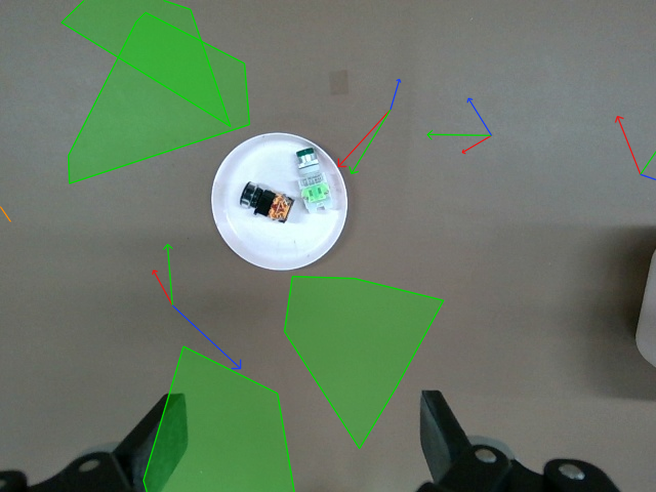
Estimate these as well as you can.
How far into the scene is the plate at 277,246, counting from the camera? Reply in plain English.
From the lens, the plate at 277,246 is about 56.4 cm away.
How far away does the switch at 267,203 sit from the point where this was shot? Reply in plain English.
The range from the camera to the switch at 267,203 is 52.6 cm.
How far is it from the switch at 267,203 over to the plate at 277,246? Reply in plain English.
The 3D distance between the switch at 267,203 and the plate at 277,246 comes to 6.9 cm.
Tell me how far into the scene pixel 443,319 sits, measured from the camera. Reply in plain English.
By my estimate, pixel 443,319 is 57.2 cm from the camera.
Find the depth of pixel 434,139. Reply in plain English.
Pixel 434,139 is at a depth of 52.5 cm.
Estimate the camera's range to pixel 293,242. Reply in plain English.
Seen from the camera, pixel 293,242 lies at a depth of 56.2 cm.
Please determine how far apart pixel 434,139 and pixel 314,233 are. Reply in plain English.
Going straight from pixel 434,139 to pixel 314,233 covers 20.4 cm.
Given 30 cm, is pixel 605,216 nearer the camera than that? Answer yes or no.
No.
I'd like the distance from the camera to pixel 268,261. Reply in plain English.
The range from the camera to pixel 268,261 is 56.2 cm.
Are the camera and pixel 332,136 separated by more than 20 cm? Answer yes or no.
Yes.
